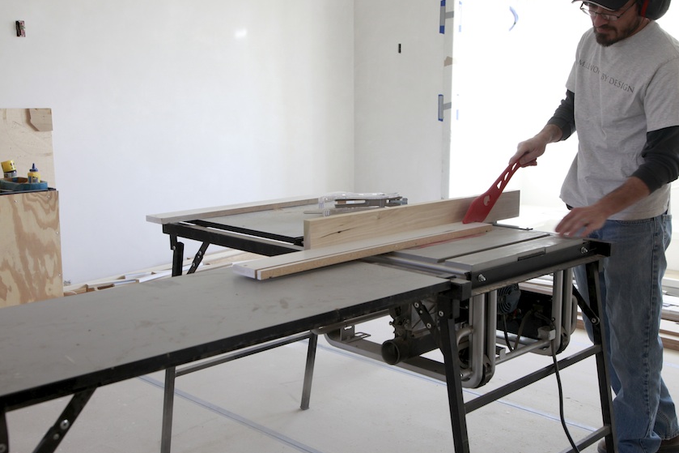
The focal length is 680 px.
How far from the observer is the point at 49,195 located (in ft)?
10.5

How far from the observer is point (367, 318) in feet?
5.37

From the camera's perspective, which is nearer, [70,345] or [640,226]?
[70,345]

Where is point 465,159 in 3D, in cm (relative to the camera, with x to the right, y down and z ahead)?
(98, -52, 526)

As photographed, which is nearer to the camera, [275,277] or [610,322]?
[275,277]

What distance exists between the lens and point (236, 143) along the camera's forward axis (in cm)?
500

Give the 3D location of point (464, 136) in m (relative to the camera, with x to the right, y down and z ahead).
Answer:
(0.96, -0.69, 5.19)

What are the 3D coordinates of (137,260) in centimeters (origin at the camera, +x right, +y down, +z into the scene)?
(-134, 23, 448)

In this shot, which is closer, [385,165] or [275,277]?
[275,277]

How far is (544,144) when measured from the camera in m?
2.13

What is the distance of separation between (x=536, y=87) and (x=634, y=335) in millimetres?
5048

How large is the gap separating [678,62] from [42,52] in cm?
334

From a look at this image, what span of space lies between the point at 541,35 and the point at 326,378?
4935mm

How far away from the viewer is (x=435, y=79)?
5.18 m

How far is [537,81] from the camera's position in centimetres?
663

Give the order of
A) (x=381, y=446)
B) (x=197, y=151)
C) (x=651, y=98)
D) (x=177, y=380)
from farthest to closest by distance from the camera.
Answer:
(x=197, y=151) → (x=177, y=380) → (x=381, y=446) → (x=651, y=98)

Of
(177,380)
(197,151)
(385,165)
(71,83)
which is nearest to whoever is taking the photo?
(177,380)

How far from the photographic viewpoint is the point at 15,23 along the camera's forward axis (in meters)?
3.70

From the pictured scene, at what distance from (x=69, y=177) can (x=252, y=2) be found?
6.24ft

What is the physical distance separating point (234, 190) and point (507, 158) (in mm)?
2622

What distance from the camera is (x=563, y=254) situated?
1.80 meters

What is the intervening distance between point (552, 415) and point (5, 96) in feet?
10.5

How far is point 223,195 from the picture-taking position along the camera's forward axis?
16.3 feet
